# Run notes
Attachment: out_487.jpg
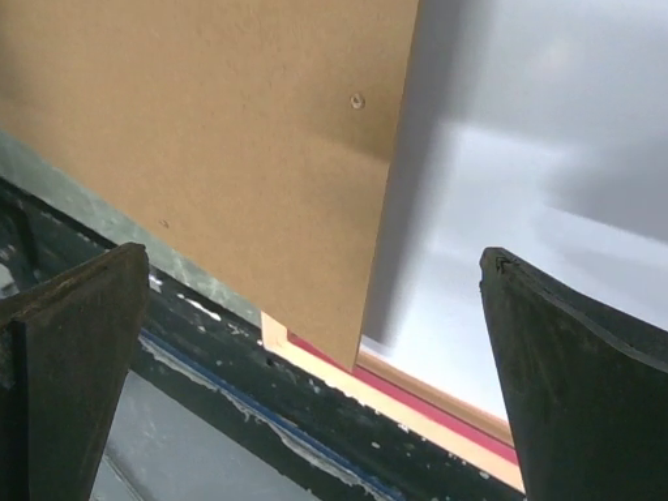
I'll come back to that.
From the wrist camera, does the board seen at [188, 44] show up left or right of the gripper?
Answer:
left
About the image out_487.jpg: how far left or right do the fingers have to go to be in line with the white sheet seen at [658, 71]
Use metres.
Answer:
0.09 m right
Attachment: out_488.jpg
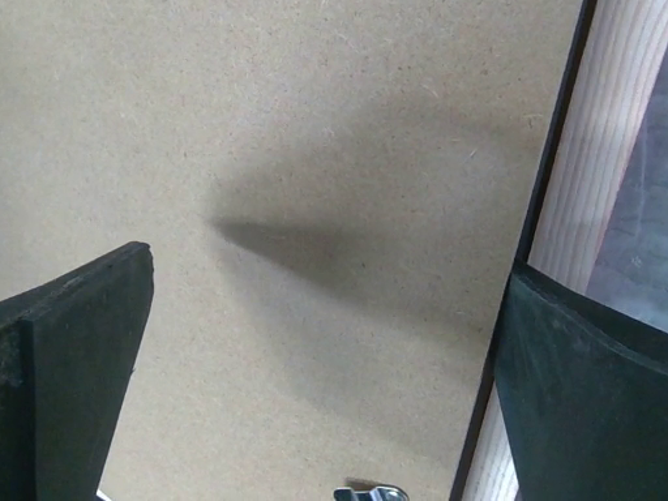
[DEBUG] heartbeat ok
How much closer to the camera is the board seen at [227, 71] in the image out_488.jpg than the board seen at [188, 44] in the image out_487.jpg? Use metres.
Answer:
0.05 m
